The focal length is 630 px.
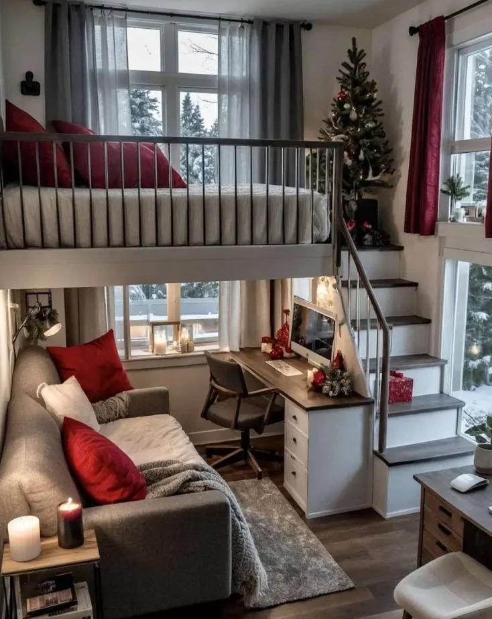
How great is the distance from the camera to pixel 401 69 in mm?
4525

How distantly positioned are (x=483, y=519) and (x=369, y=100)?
2.95 metres

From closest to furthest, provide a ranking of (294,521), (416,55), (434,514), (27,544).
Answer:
1. (27,544)
2. (434,514)
3. (294,521)
4. (416,55)

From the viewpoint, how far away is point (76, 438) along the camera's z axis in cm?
278

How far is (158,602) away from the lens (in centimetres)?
265

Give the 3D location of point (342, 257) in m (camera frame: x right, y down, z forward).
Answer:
(0.68, -0.37, 4.39)

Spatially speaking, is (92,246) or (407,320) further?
(407,320)

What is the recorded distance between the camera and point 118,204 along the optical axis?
3.09 metres

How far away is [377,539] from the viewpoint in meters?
3.43

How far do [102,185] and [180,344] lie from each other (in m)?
1.69

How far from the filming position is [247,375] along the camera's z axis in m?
4.93

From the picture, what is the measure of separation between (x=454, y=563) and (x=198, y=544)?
3.44 feet

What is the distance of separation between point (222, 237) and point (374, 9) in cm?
230

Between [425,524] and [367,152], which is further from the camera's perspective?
[367,152]

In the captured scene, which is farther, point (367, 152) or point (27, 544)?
point (367, 152)

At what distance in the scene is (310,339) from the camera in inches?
175

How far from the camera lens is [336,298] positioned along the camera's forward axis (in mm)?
3828

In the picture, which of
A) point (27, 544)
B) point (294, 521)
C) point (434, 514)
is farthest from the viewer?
point (294, 521)

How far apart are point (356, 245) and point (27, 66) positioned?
102 inches

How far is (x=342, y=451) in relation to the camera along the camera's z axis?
12.1 ft

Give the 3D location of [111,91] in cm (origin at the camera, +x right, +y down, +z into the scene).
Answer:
(-93, -151, 437)

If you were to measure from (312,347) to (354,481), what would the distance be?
1030 mm

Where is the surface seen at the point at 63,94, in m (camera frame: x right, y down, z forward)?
(-1.22, -1.44, 4.22)
